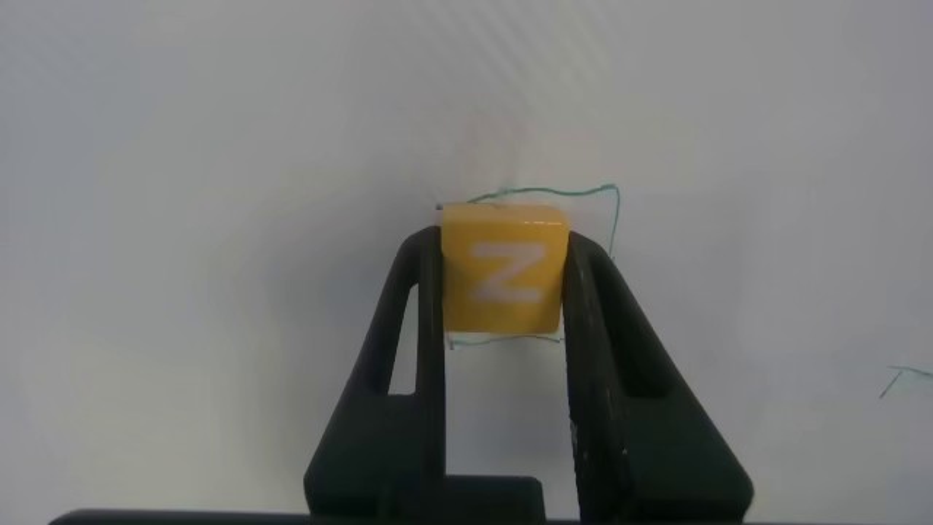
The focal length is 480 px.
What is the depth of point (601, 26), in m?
0.116
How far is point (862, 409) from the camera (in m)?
0.172
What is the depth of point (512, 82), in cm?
12.0
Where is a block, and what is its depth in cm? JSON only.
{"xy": [503, 239], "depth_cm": 11.3}
